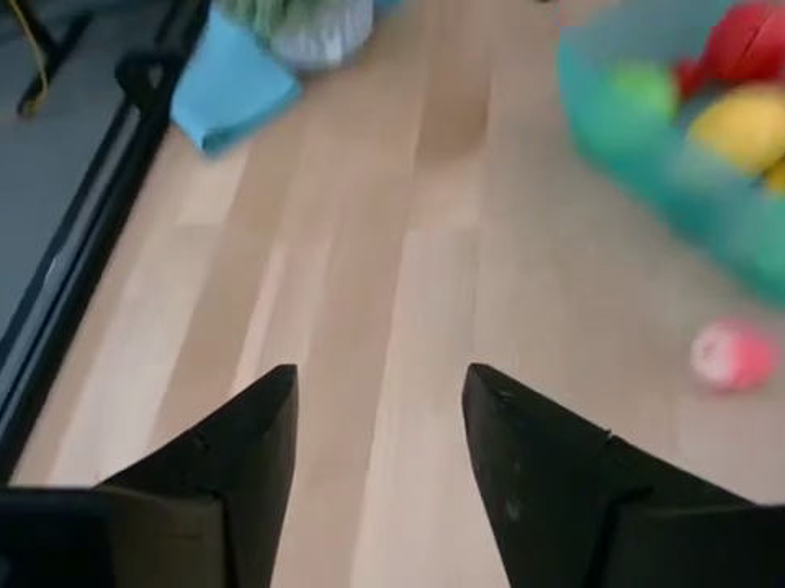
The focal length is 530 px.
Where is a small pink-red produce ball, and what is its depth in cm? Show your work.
Pixel: (733, 350)
Endpoints: (718, 387), (748, 326)
Apparent size = √((748 - 718)² + (387 - 326)²) = 68 px
True size ≈ 2.9 cm
Depth = focal length × true size / apparent size = 530 × 2.9 / 68 = 22.6 cm
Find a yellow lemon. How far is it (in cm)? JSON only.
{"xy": [746, 124], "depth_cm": 25.7}
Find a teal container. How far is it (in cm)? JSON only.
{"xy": [772, 247], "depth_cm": 22.6}
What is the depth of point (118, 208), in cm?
44.1
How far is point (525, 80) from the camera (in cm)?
37.5
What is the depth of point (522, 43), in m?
0.397
